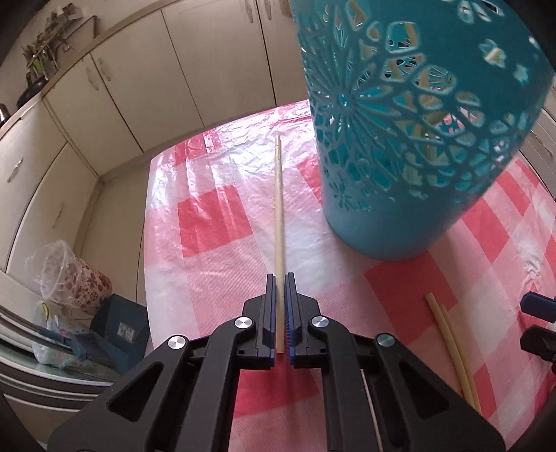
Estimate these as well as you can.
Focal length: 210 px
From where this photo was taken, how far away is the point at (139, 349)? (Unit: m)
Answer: Roughly 0.475 m from the viewpoint.
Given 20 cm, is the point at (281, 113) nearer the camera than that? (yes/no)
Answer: no
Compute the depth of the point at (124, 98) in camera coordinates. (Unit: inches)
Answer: Maybe 26.3 in.
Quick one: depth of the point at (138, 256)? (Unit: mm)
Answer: I'd say 691 mm.
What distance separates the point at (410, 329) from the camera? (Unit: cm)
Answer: Close to 10.4 cm.
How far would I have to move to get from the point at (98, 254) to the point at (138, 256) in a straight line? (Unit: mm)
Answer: It comes to 295 mm.
